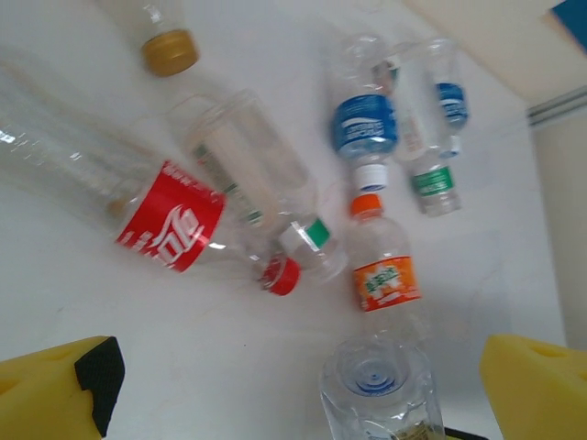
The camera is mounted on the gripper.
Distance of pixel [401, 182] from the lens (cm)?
About 44.8cm.
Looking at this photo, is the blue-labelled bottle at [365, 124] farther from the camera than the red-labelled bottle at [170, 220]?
Yes
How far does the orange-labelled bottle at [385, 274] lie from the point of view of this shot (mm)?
The depth is 329mm.
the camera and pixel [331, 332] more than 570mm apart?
No
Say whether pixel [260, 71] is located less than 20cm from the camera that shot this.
No
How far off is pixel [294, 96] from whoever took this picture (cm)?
The camera is 37.4cm from pixel [294, 96].
